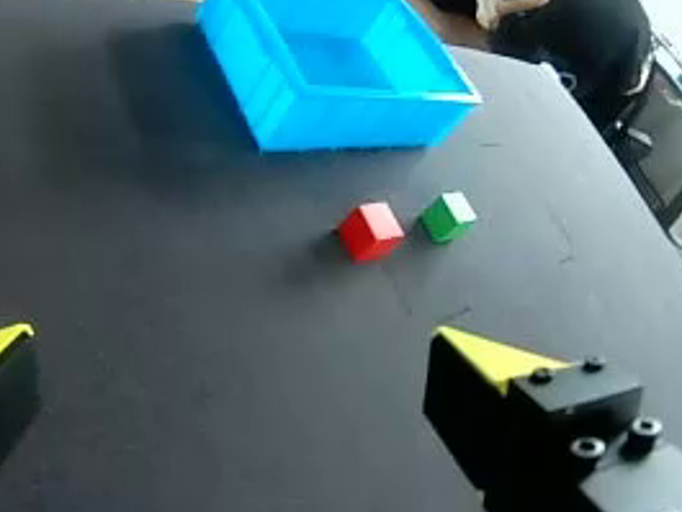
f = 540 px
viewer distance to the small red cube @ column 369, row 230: 37.7 cm.
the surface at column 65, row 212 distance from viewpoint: 28.0 cm.
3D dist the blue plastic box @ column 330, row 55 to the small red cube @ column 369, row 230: 23.0 cm.
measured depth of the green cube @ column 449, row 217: 44.2 cm.
